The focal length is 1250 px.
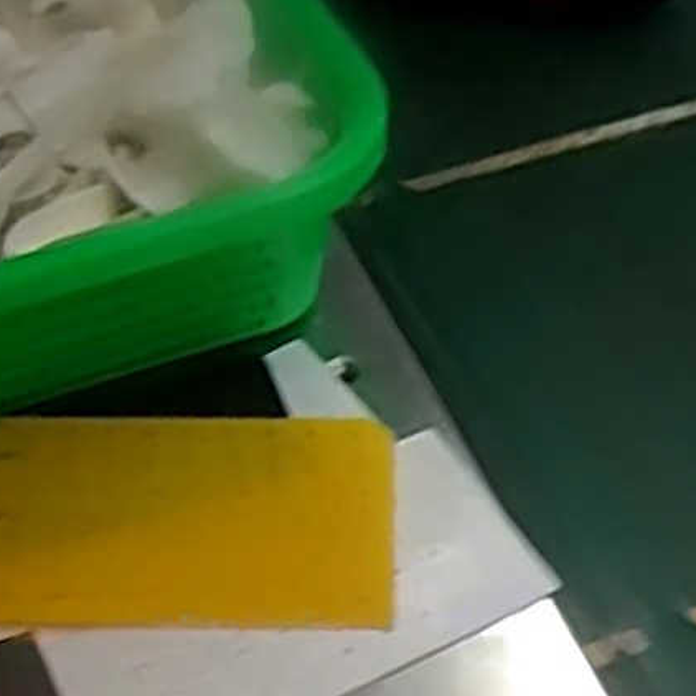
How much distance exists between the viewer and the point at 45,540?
0.51m

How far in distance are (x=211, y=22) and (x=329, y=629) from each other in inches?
11.82

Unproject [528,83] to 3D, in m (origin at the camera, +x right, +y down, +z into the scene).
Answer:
(0.115, -0.169, 0.821)

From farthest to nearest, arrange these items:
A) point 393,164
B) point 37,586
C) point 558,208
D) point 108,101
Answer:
point 393,164
point 558,208
point 108,101
point 37,586

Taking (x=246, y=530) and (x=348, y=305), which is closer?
(x=246, y=530)

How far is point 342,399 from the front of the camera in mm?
594

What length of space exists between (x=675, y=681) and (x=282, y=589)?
0.16m

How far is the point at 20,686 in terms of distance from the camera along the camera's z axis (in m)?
0.47

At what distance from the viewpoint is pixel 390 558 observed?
507 mm

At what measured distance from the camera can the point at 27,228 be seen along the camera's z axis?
515 millimetres

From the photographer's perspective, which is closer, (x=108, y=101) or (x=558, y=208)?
(x=108, y=101)

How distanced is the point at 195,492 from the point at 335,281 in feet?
0.46

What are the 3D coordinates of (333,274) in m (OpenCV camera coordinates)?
(-0.007, -0.035, 0.608)

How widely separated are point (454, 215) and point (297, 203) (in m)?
0.21

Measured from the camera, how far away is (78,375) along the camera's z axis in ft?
1.84

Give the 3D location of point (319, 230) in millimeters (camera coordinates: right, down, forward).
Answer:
(-13, -51, 545)

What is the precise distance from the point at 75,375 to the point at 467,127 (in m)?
0.37

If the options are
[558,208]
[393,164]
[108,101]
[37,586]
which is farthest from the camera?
[393,164]

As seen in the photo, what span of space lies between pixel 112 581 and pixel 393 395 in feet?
0.55

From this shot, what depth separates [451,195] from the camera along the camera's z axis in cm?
71.4

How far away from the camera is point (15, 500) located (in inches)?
20.42

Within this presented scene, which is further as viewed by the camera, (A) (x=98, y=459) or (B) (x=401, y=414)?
(B) (x=401, y=414)

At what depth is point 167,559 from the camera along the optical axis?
504 mm
